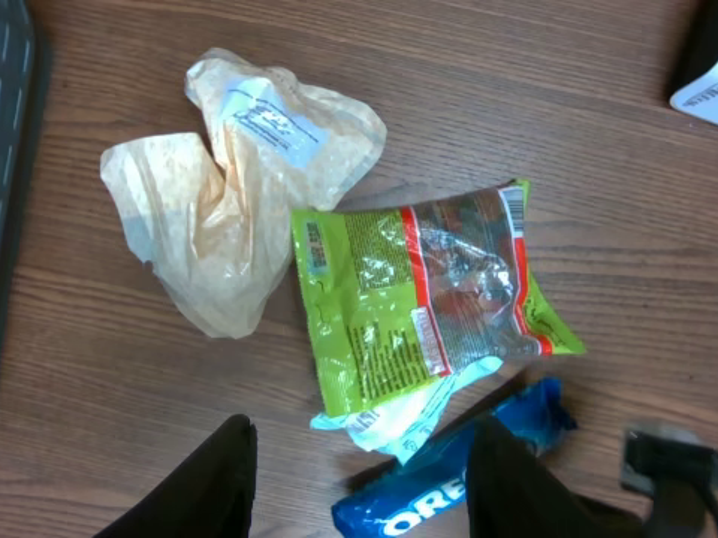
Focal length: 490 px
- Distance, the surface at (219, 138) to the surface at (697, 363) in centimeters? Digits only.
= 39.7
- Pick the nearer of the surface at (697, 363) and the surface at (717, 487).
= surface at (717, 487)
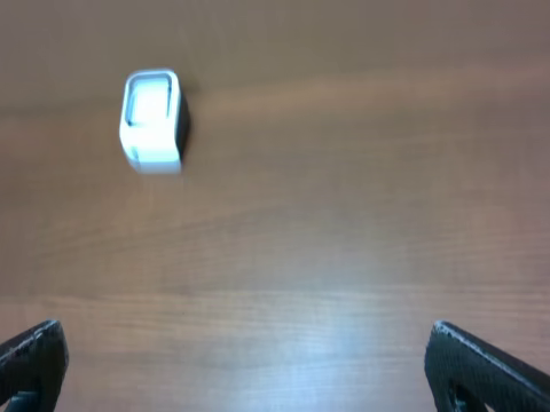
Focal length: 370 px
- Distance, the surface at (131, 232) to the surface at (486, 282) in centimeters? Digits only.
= 45.7
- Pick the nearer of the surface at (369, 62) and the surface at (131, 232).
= surface at (131, 232)
